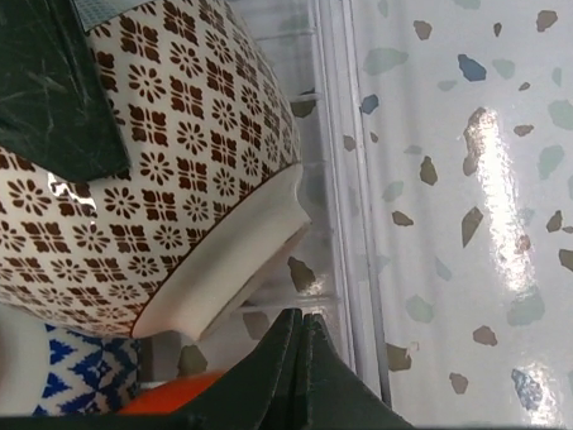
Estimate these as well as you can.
[request] Measure how far the surface at (230, 24) and the surface at (338, 230) are from each other. I need it in cm. Return JSON.
[reply] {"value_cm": 11.4}
[request] How much distance separates the camera from the surface at (505, 285)? I need it in cm. Return JSON.
[reply] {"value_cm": 21.3}
[request] I'm wondering how far the surface at (520, 10) is from the surface at (199, 359). I need it in cm. Return JSON.
[reply] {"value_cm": 22.2}
[request] What distance is the surface at (338, 230) from the camera at? I need it in cm. Return JSON.
[reply] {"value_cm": 23.0}
[request] Is the surface at (230, 24) or the surface at (385, 77) the nearer one? Return JSON.
[reply] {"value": "surface at (230, 24)"}
[request] From the viewpoint of this shot, is the surface at (520, 10) under 10 cm away? Return JSON.
[reply] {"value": false}
[request] how far away is the surface at (404, 194) from the camera in this shot
I need it in cm. Return JSON.
[reply] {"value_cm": 22.5}
[request] Can you tell how far the surface at (199, 359) is from the camera? I need it in cm. Return JSON.
[reply] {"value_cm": 23.8}
